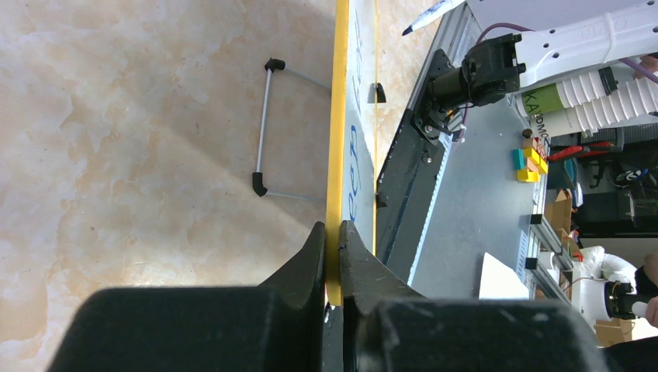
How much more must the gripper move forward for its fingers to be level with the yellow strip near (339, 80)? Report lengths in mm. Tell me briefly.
Something like 54 mm.
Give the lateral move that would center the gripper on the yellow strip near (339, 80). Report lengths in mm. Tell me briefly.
From here, 2 mm to the right.
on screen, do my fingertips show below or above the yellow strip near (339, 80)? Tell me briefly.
The fingertips appear below the yellow strip near (339, 80) in the shot.
